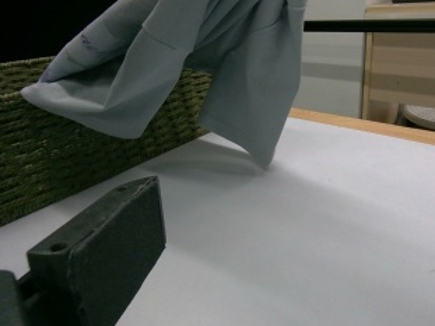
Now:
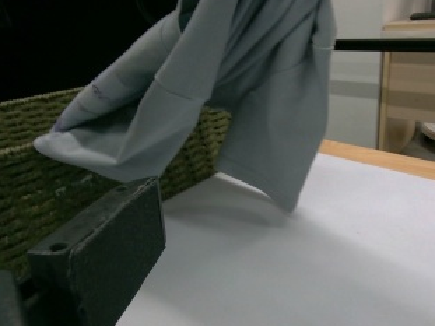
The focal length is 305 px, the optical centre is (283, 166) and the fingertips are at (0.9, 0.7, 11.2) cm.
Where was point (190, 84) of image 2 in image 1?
[175, 34]
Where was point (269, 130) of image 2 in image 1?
[247, 87]
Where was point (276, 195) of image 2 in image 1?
[253, 149]
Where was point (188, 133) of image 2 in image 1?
[172, 86]
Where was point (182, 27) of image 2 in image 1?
out of view
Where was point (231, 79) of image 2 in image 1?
[212, 39]
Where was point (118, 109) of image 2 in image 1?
[105, 63]
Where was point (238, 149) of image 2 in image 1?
[219, 106]
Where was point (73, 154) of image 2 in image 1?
[60, 101]
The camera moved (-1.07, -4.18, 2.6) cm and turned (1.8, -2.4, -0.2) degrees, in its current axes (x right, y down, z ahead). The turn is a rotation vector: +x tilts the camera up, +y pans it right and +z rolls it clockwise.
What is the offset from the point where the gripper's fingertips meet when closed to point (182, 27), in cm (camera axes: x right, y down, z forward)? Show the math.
Match in image 1: out of view, so can't triangulate
Estimated depth ≈ 21.7 cm
Right of the camera = (x − centre x) × depth ÷ focal length = (182 − 283) × 21.7 ÷ 305 = -7.2 cm
Down from the camera = (y − centre y) × depth ÷ focal length = (27 − 166) × 21.7 ÷ 305 = -9.9 cm
From the fingertips = (right, down, depth) − fingertips = (-7.2, -9.9, 21.7) − (0.9, 0.7, 11.2) = (-8.1, -10.6, 10.5) cm
Would the fingertips close on that exact spot? no
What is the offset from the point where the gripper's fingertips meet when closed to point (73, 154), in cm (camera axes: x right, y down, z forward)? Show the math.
Match in image 1: (60, 101)
Lens distortion: small
Corrected for the turn = (60, 101) rotated by (-1.8, 2.4, 0.2) degrees = (81, 112)
Shift in y = 112 − 154 = -42 px
Pixels from centre = 112 − 166 = -54 px
Depth = (focal length × move down − pixels from centre × move ahead) ÷ shift = (305 × (-4.18) − (-54) × 2.6) ÷ (-42) = (-1274.9 − (-140.4)) ÷ (-42) = -1134.5 ÷ (-42) = 27.0 cm
Right of the camera ≈ -18.8 cm
Down from the camera ≈ -1.0 cm
From the fingertips = (right, down, depth) − fingertips = (-18.8, -1.0, 27.0) − (0.9, 0.7, 11.2) = (-19.7, -1.7, 15.8) cm
Would the fingertips close on that exact spot? no
